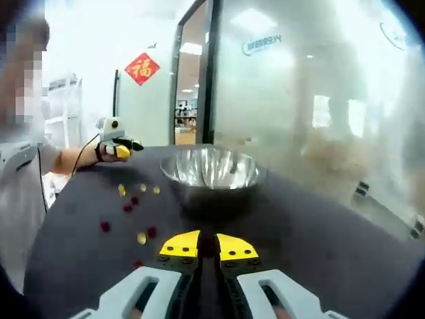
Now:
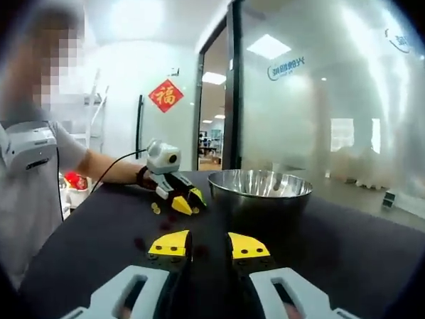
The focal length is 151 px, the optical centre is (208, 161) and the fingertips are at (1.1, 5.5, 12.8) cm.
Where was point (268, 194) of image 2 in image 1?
[223, 178]
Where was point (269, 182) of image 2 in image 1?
[224, 164]
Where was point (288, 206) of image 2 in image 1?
[238, 194]
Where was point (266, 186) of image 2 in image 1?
[221, 169]
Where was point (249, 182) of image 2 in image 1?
[205, 164]
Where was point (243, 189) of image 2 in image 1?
[200, 170]
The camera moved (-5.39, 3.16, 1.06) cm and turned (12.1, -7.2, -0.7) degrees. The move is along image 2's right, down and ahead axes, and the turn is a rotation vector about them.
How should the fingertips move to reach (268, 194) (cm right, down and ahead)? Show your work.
Match in image 1: (223, 178)
Lens distortion: too large to triangulate
Depth ≈ 30.1 cm
Right of the camera ≈ 12.8 cm
Down from the camera ≈ 7.0 cm
Offset = (right, down, depth) - fingertips = (12.8, 7.0, 30.1) - (1.1, 5.5, 12.8) = (11.7, 1.5, 17.3) cm
Between the fingers? no
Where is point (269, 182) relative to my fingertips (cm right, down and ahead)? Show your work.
Match in image 1: (224, 164)
Lens distortion: too large to triangulate
Depth ≈ 31.5 cm
Right of the camera ≈ 13.5 cm
Down from the camera ≈ 4.6 cm
Offset = (right, down, depth) - fingertips = (13.5, 4.6, 31.5) - (1.1, 5.5, 12.8) = (12.4, -0.9, 18.7) cm
Between the fingers? no
